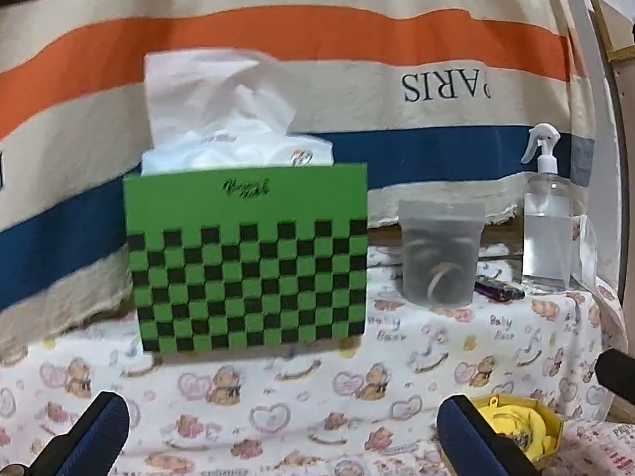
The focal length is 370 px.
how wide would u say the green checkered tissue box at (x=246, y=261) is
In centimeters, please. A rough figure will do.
~17 centimeters.

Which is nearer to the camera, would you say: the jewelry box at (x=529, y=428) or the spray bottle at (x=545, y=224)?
The jewelry box.

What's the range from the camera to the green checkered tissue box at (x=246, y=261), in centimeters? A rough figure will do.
~25 centimeters.

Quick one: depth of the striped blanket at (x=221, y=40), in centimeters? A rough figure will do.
~29 centimeters.

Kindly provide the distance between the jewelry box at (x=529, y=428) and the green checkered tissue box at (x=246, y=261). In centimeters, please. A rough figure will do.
~32 centimeters.

